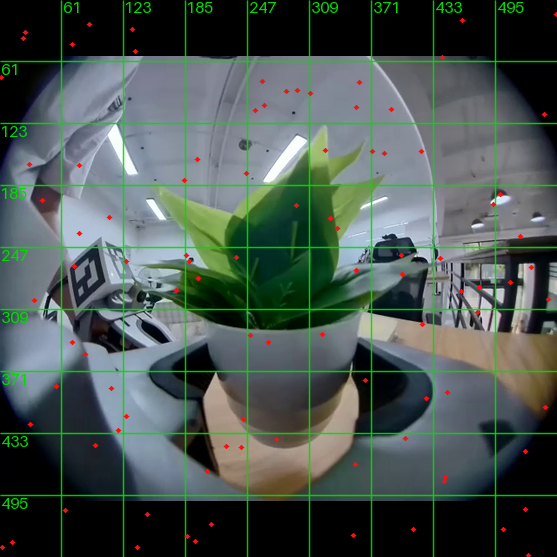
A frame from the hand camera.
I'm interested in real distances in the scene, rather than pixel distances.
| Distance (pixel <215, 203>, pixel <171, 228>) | 7.1 ft |
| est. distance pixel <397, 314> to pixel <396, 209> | 15.4 ft |
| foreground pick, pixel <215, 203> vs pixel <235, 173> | Pixel <235, 173> |
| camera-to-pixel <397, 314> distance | 2.7 ft |
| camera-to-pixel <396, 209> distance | 11.0 ft |
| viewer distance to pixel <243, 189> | 11.6 ft |
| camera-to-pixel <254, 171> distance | 9.3 ft |
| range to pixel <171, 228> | 13.1 ft |
